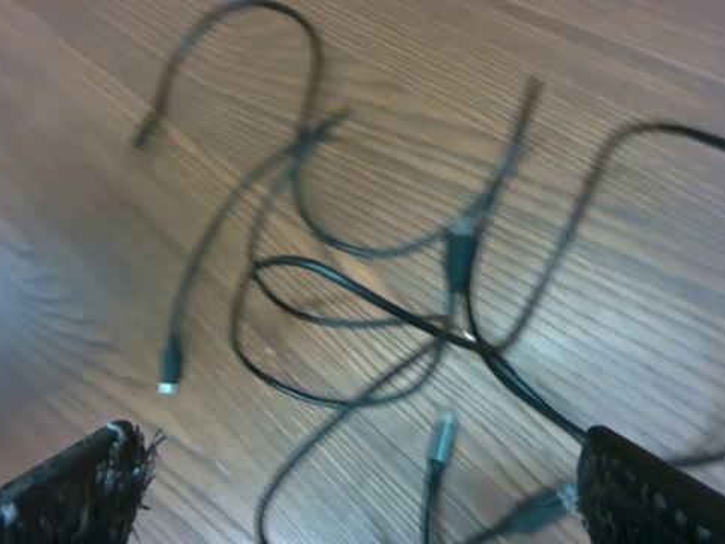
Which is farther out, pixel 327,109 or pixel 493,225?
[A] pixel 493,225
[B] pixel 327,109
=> [B]
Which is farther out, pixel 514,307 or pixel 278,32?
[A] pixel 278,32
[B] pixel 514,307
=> [A]
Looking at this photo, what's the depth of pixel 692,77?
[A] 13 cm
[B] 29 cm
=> [B]
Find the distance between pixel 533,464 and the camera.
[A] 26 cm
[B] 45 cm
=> [A]
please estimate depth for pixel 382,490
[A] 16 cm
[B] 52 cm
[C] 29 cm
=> [C]
